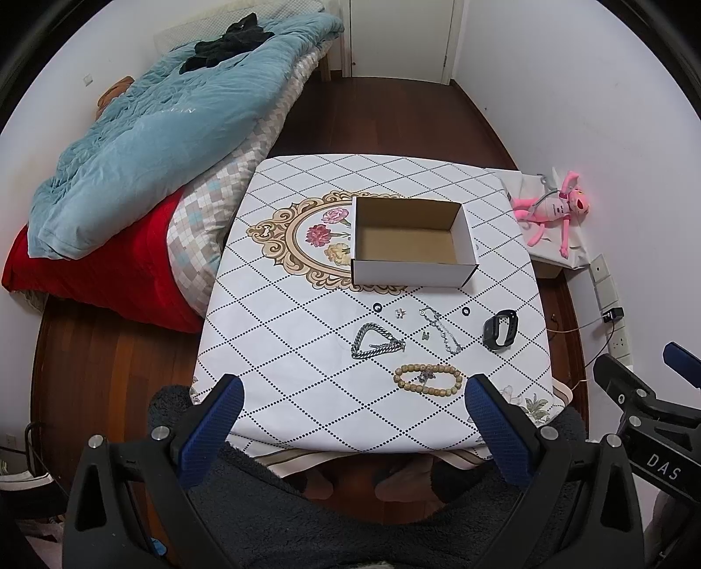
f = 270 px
Which is farther away in this picture, the blue quilt at (145, 145) or the point at (486, 133)? Answer in a sentence.
Comparing the blue quilt at (145, 145) with the point at (486, 133), the object at greater depth is the point at (486, 133).
How far from the camera would you say the black wristband at (500, 328) is? Answer in a sentence.
The image puts the black wristband at (500, 328) at a depth of 37.5 centimetres.
Work out how far the point at (201, 187) is from the camera's viewpoint. Answer in a sentence.
As far as I can tell, the point at (201, 187) is 47.0 centimetres from the camera.
Give me the depth of the point at (234, 80). Answer in a sentence.
The distance between the lens and the point at (234, 80) is 49.1 centimetres.
How far from the point at (361, 194) is the white diamond-patterned cloth at (307, 307)? Answer in a sentence.
The distance separating the white diamond-patterned cloth at (307, 307) and the point at (361, 194) is roughly 24.7 centimetres.
Who is nearer to the camera, the white diamond-patterned cloth at (307, 307) or the point at (403, 110)? Answer in a sentence.
Of the two, the white diamond-patterned cloth at (307, 307) and the point at (403, 110), the one nearest the camera is the white diamond-patterned cloth at (307, 307).
